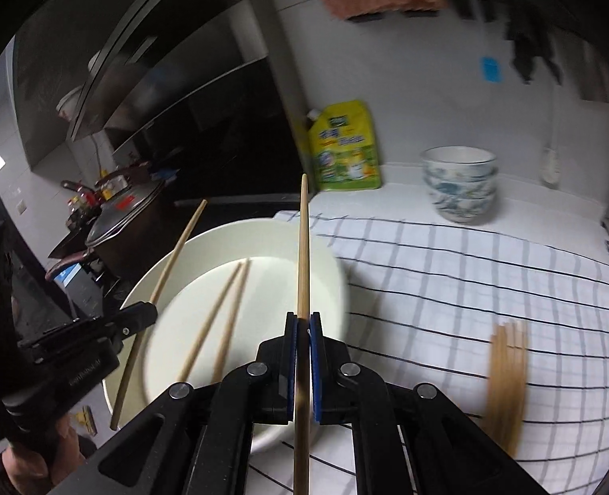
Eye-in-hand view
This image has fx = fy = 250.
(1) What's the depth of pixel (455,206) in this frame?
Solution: Its depth is about 295 millimeters.
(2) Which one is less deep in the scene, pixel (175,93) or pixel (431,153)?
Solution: The closer one is pixel (431,153).
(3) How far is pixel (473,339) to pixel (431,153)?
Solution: Somewhere around 283 millimeters.
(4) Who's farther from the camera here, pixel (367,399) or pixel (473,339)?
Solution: Pixel (473,339), by depth.
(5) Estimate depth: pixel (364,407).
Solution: Estimated at 57 millimeters.
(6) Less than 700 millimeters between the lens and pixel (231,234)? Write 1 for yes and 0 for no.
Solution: 1
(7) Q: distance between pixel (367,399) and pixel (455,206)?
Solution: About 321 millimeters, straight-line.
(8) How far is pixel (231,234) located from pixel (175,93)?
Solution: About 421 millimeters.
